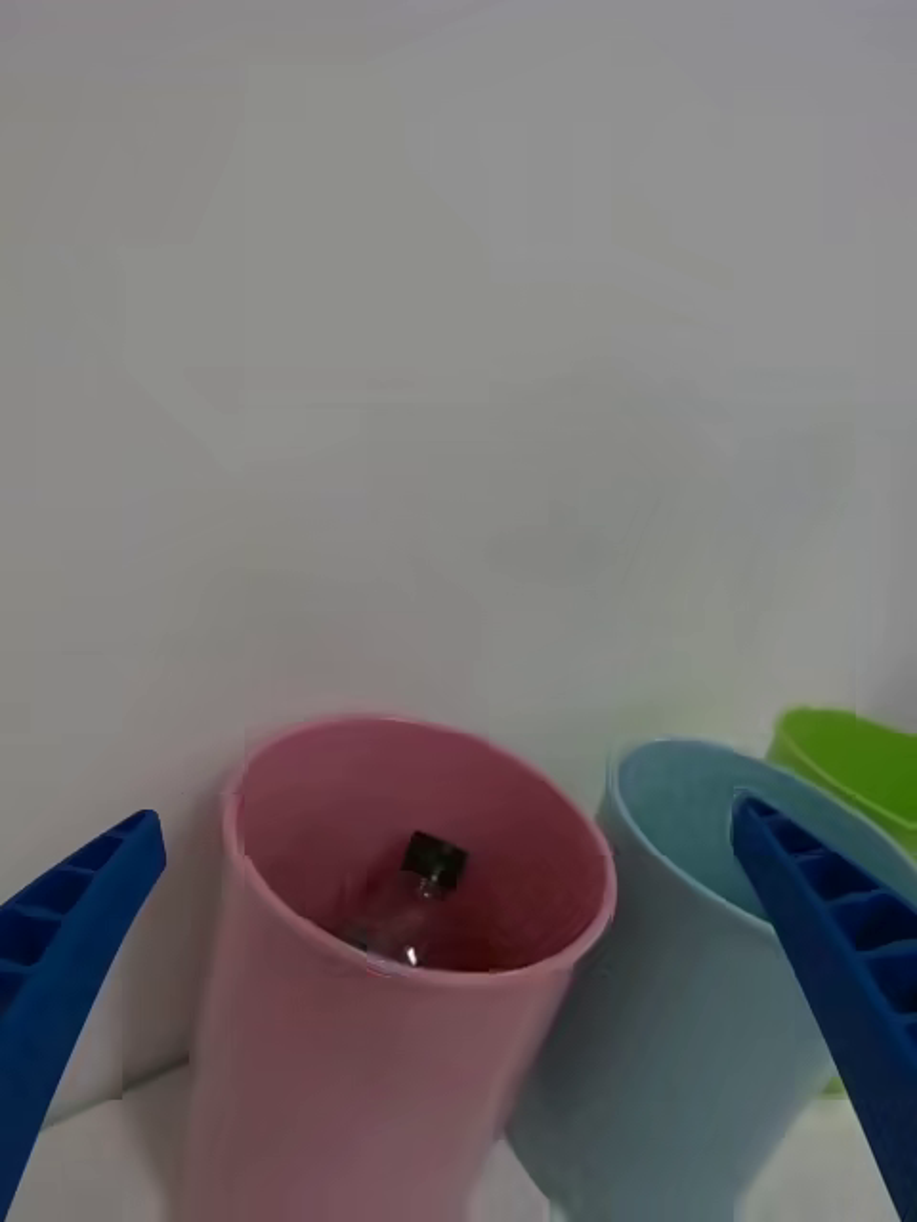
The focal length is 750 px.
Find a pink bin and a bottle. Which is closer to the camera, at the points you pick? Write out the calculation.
Pink bin: at (304, 1075), depth ≈ 26.8 cm
Bottle: at (405, 913), depth ≈ 39.3 cm
Comparison: 26.8 < 39.3
Closer to the camera: pink bin
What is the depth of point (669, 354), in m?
0.412
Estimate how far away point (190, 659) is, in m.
0.311
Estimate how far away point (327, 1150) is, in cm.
27.9
